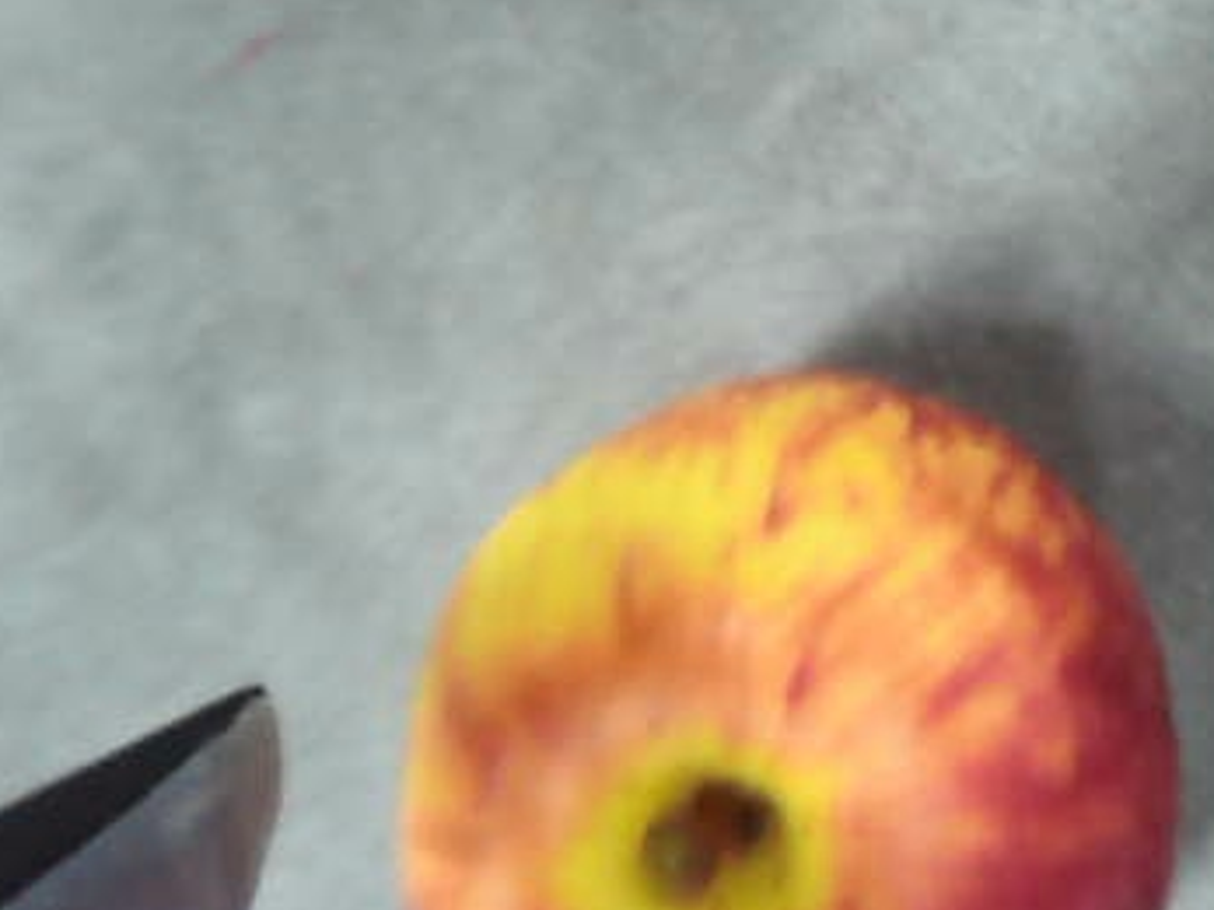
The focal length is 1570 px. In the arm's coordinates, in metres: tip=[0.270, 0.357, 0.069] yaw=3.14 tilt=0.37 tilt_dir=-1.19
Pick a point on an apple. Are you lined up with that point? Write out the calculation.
Apple: pixel (795, 778)
Going straight down, the gripper lands at: (841, 730)
Error right in the picture ≈ -0.002 m
Error up in the picture ≈ -0.002 m
Picture right, in the arm's axes = (cos(yaw), sin(yaw)) = (cos(3.14), sin(3.14)) = (-1.000, 0.002)
Picture up, in the arm's axes = (-sin(yaw), cos(yaw)) = (-0.002, -1.000)
Move = error right × picture right + error up × picture up = -0.002 × (-1.000, 0.002) + (-0.002) × (-0.002, -1.000) = (0.002, 0.002) m
New position = tip + move = (0.270, 0.357) + (0.002, 0.002) = (0.272, 0.359) m
Length of the move = √(0.002² + 0.002²) = 0.003 m
Lined up (within 0.02 m)? 0.003 < 0.02, so yes
